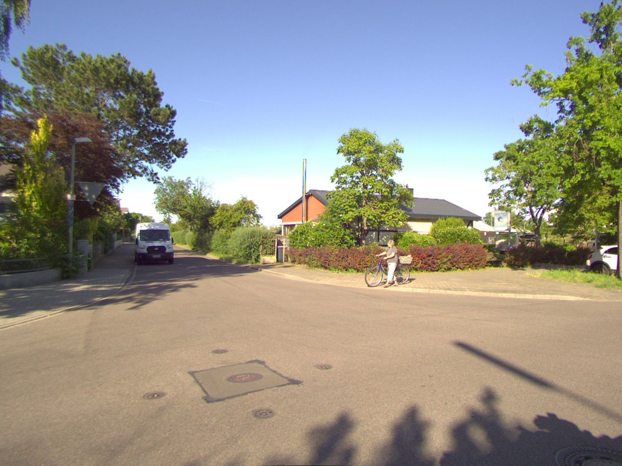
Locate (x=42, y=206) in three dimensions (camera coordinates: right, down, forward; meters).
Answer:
(-9.88, -0.94, 14.04)

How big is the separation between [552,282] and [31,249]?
58.0 ft

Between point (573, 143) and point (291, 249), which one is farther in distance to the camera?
point (291, 249)

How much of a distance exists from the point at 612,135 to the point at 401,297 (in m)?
9.69

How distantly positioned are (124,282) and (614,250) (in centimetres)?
1894

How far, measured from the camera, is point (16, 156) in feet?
49.3

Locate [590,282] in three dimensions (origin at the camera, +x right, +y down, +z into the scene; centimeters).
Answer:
(1055, 179, 1452)

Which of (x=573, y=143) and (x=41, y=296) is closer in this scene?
(x=41, y=296)

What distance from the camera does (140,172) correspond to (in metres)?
35.8

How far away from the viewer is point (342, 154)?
24950 millimetres

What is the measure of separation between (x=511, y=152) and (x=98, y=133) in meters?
17.7

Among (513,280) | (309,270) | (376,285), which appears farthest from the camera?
(309,270)

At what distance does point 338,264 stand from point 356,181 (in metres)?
6.37

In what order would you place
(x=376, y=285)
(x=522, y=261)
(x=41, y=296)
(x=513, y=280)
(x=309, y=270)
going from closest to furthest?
(x=41, y=296)
(x=376, y=285)
(x=513, y=280)
(x=309, y=270)
(x=522, y=261)

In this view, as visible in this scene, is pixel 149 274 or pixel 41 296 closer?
pixel 41 296

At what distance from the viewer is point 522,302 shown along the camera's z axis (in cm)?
1017

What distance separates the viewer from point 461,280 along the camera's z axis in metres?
14.1

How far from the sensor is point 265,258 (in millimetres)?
24475

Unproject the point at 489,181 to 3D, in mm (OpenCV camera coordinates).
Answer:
(14558, -4062, 31430)

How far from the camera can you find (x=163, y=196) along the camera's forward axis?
176ft

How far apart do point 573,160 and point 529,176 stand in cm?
199

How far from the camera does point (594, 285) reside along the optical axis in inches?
550

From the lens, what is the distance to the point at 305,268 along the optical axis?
18.6m
